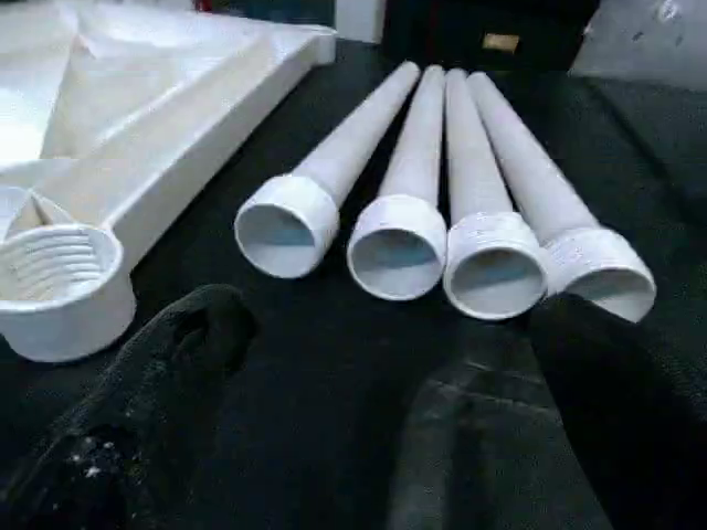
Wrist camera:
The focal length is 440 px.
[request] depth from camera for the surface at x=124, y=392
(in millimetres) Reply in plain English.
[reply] It's about 69 mm away.
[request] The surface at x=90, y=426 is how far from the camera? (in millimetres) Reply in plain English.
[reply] 63 mm.
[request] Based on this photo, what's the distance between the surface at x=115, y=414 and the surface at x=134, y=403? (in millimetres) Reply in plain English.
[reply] Straight line: 3 mm.
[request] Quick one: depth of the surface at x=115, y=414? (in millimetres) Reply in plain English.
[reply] That's 66 mm.
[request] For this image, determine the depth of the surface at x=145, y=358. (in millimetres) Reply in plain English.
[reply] It's 75 mm away.
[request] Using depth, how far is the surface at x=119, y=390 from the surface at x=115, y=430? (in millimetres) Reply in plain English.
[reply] Approximately 7 mm.
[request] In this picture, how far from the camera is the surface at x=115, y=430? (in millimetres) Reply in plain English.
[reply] About 64 mm from the camera.
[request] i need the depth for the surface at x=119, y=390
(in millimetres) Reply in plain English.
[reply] Looks like 69 mm.
